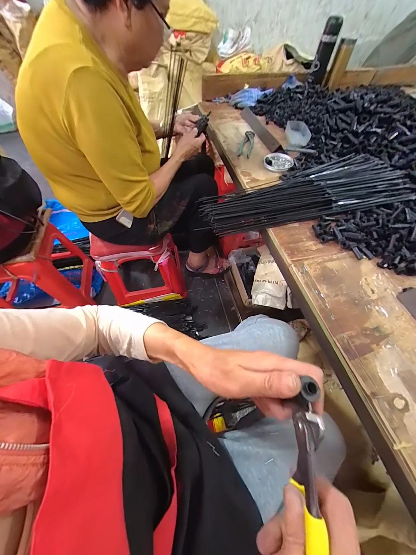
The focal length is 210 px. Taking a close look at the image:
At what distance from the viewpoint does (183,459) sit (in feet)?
1.113

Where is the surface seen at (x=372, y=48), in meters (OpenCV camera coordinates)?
(1.407, -1.957, 1.772)

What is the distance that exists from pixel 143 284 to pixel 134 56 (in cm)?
102.9

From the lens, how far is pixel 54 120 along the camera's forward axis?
451mm

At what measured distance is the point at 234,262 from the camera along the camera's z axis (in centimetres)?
106.8

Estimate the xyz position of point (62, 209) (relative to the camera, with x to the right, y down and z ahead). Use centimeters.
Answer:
(-107.0, -50.2, 153.1)

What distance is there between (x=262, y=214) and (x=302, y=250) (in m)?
0.133

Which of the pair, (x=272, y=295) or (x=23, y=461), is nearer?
(x=23, y=461)

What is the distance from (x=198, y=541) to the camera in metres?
0.299

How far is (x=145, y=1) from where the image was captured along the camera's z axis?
1.382 feet

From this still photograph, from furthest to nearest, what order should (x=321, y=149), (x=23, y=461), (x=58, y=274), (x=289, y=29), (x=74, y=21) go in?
(x=289, y=29) → (x=58, y=274) → (x=321, y=149) → (x=74, y=21) → (x=23, y=461)

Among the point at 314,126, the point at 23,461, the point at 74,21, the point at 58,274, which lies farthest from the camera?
the point at 58,274

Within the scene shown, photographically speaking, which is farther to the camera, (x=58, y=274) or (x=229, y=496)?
(x=58, y=274)

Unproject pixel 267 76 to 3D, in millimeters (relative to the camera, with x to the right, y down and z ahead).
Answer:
(252, -848, 876)

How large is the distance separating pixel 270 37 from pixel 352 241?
238.9 centimetres

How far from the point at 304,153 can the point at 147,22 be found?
0.511 metres

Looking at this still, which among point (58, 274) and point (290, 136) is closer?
point (290, 136)

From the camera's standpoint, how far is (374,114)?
69.2 centimetres

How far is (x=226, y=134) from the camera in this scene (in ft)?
2.448

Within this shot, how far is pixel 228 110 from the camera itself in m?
0.856

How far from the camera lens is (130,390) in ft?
1.276

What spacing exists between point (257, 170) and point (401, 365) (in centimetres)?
58.4

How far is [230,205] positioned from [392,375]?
45.4 centimetres
